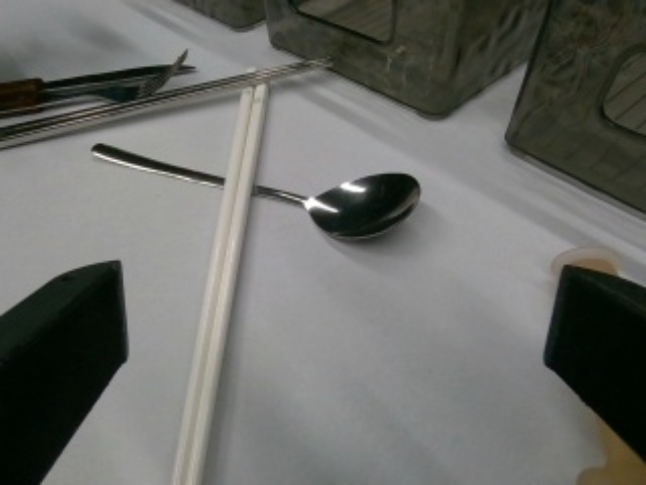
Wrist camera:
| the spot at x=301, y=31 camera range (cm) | 27 |
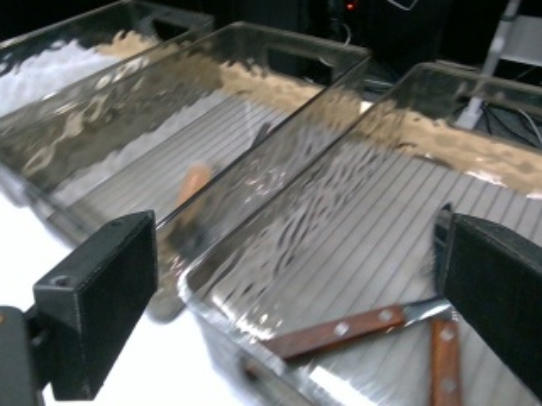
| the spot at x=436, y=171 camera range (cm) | 31 |
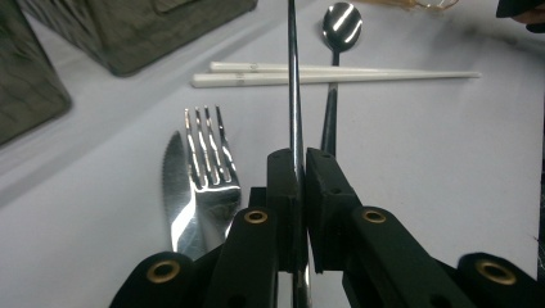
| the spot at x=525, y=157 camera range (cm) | 21 |
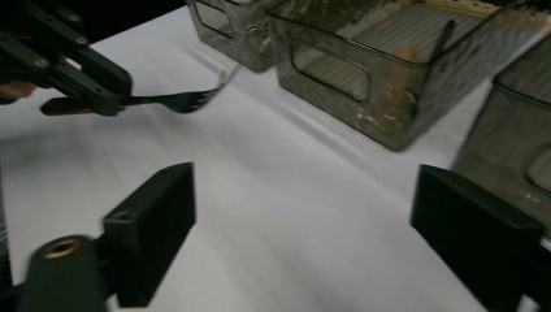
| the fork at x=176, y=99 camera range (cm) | 18 |
